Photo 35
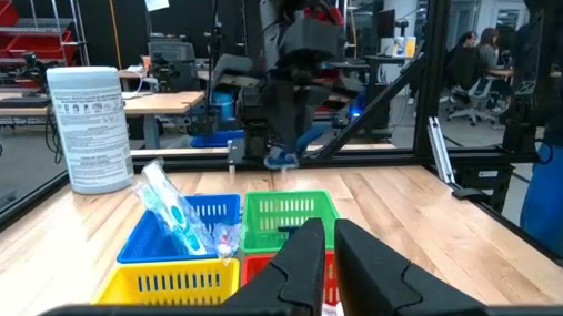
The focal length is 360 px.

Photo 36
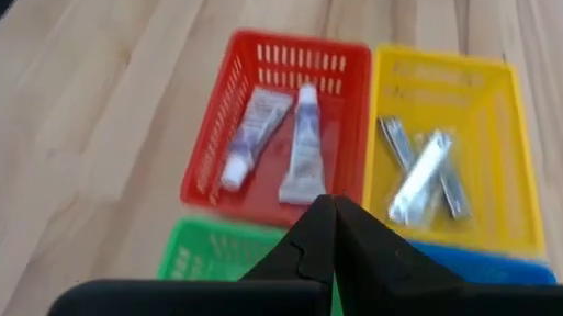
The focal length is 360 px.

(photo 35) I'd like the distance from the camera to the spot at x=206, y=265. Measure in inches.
13.0 inches
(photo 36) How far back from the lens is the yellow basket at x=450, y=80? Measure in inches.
11.3 inches
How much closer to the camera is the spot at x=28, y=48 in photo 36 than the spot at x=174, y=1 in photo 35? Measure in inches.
144.5 inches
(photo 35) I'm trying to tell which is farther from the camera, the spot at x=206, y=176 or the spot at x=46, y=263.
the spot at x=206, y=176
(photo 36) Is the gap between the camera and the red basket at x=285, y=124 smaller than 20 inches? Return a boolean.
true
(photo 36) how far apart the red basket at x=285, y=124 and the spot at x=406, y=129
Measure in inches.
4.2 inches
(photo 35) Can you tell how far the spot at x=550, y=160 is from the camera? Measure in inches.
29.3 inches
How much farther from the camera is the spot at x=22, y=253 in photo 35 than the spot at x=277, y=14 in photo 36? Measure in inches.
3.3 inches
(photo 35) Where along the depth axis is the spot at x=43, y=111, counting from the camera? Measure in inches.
72.3 inches
